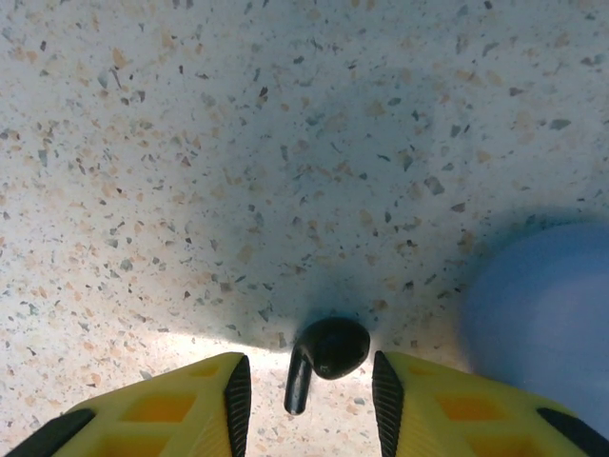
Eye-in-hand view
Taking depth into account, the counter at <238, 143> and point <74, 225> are 0.05 m apart.
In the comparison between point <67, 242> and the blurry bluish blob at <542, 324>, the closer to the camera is the blurry bluish blob at <542, 324>.
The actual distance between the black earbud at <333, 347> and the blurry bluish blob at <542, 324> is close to 0.05 m.
